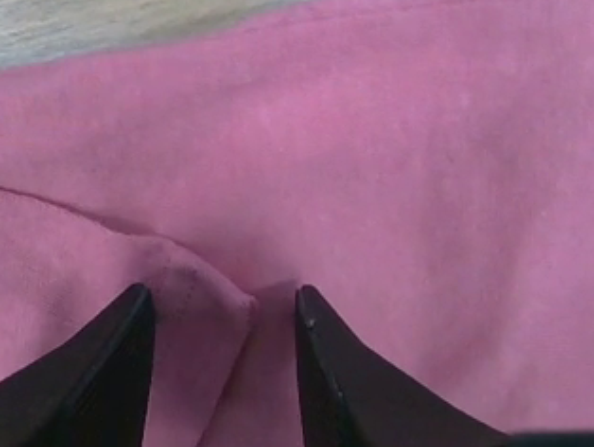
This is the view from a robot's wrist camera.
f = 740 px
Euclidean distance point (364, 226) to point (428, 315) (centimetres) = 2.4
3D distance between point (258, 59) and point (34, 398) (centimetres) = 8.5
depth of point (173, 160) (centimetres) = 14.7
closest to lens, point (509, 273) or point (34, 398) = point (34, 398)
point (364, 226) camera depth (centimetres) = 15.3
